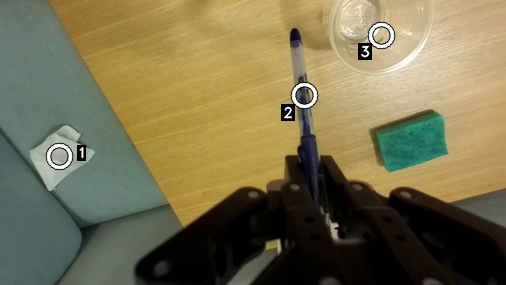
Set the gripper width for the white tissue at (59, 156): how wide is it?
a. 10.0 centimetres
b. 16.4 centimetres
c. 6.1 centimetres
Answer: a. 10.0 centimetres
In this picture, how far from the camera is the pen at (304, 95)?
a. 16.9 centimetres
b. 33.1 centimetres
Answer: a. 16.9 centimetres
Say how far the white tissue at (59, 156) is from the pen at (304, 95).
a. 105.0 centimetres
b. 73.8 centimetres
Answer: b. 73.8 centimetres
